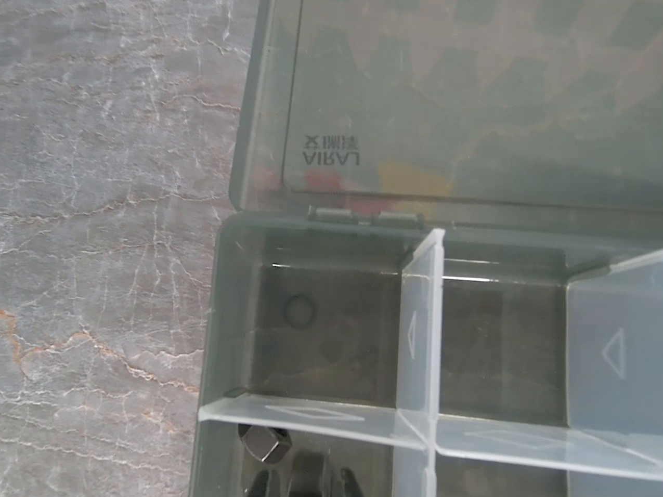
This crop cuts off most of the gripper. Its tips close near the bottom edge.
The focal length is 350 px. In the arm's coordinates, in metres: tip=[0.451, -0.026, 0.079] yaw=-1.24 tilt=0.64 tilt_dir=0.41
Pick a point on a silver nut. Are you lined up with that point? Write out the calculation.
Silver nut: at (265, 441)
Spot straight below the gripper: (306, 440)
Offset right in the image ≈ -0.015 m
Offset up in the image ≈ 0.004 m
Image right, in the arm's axes = (cos(yaw), sin(yaw)) = (cos(-1.24), sin(-1.24)) = (0.325, -0.946)
Image up, in the arm's axes = (-sin(yaw), cos(yaw)) = (0.946, 0.325)
Move = offset right × image right + offset up × image up = -0.015 × (0.325, -0.946) + 0.004 × (0.946, 0.325) = (-0.001, 0.015) m
New position = tip + move = (0.451, -0.026) + (-0.001, 0.015) = (0.450, -0.011) m
Length of the move = √((-0.001)² + 0.015²) = 0.015 m
Lined up (within 0.02 m)? 0.015 < 0.02, so yes
